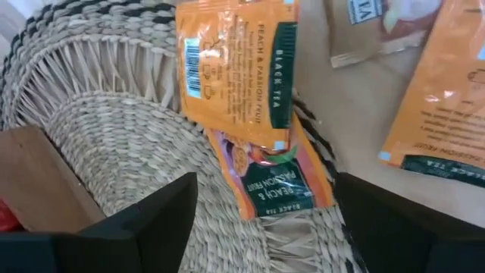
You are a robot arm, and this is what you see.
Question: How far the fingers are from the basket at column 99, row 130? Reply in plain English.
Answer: The distance separating the basket at column 99, row 130 from the fingertips is 156 mm.

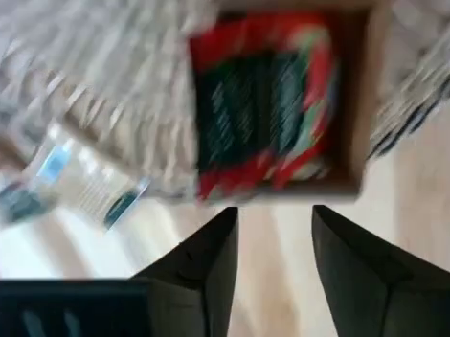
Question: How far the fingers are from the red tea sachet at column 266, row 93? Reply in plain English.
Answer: The distance separating the red tea sachet at column 266, row 93 from the fingertips is 52 mm.

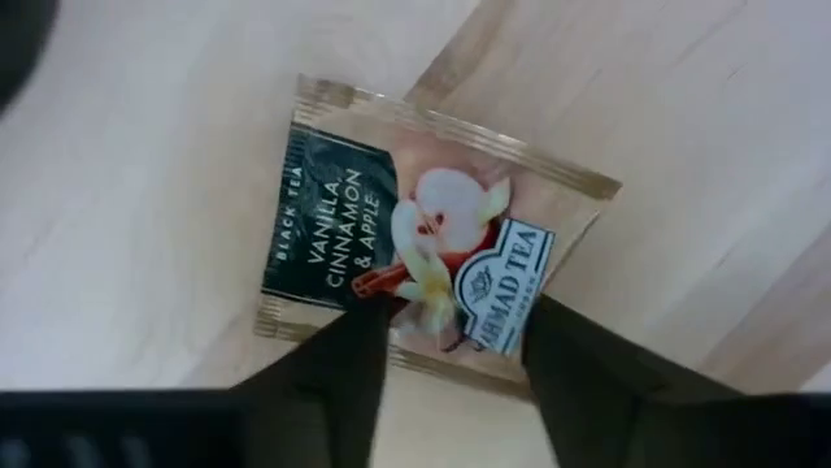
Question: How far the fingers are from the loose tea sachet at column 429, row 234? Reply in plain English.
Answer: The distance separating the loose tea sachet at column 429, row 234 from the fingertips is 36 mm.

